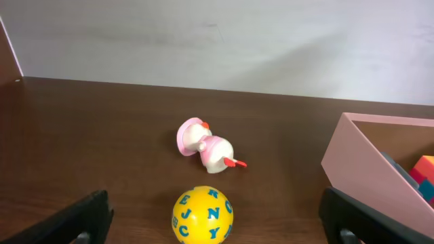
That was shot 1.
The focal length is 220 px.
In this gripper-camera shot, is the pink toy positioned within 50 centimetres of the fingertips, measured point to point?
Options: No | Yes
Yes
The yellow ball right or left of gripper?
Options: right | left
left
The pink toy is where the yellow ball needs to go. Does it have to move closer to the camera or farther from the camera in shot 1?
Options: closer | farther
farther
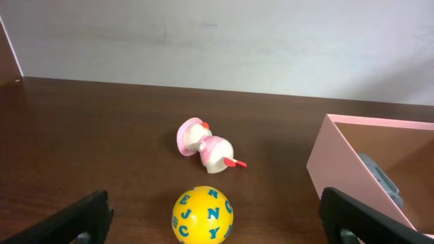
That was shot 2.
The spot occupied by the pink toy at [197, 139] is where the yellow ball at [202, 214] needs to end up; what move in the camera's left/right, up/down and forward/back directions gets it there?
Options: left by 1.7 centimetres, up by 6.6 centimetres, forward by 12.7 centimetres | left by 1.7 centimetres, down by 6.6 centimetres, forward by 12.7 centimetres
left by 1.7 centimetres, up by 6.6 centimetres, forward by 12.7 centimetres
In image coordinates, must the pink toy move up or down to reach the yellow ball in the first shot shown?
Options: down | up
down
